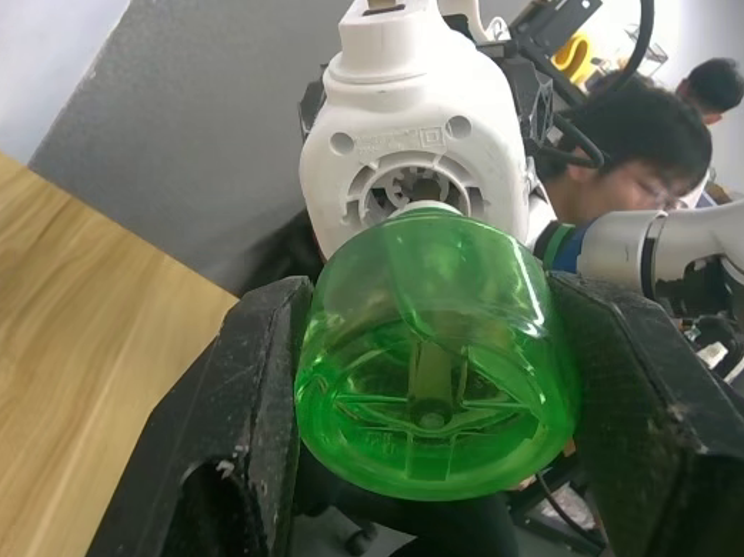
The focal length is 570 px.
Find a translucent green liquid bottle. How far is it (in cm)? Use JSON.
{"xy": [436, 387], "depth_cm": 8.9}
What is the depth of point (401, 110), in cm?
12.0
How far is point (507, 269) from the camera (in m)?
0.095
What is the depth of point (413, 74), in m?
0.116
